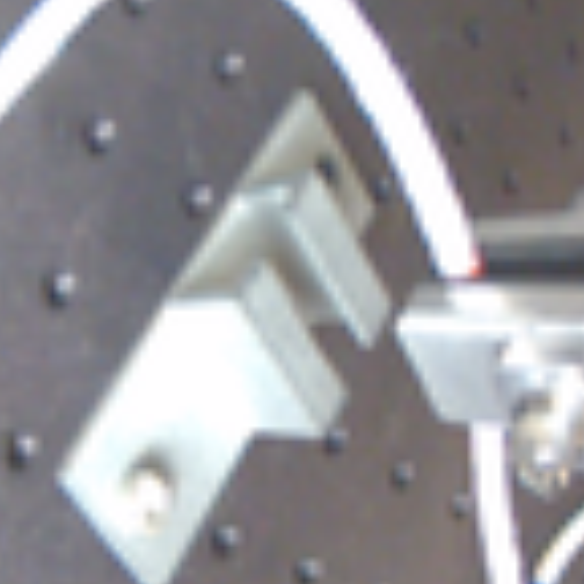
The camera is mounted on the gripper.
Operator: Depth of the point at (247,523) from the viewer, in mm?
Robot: Estimated at 188 mm.
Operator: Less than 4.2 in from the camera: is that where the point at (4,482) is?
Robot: No
